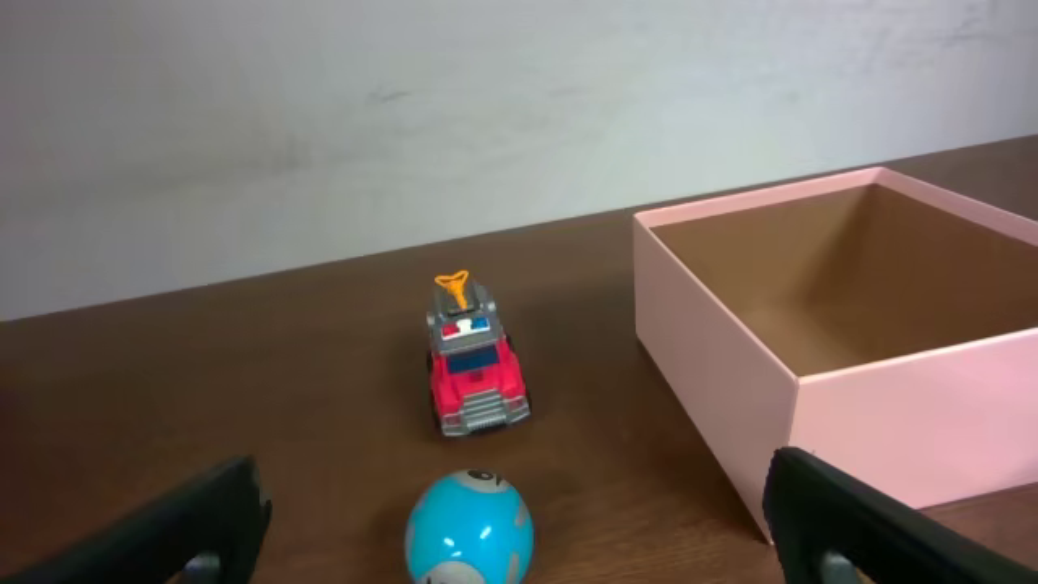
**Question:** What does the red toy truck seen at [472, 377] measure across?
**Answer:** Probably around 5.2 cm.

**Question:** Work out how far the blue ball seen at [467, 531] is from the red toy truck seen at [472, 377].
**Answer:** I'd say 11.8 cm.

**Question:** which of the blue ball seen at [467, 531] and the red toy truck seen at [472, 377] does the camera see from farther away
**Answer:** The red toy truck is more distant.

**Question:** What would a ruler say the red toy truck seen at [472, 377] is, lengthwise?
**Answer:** It's 10.9 cm long.

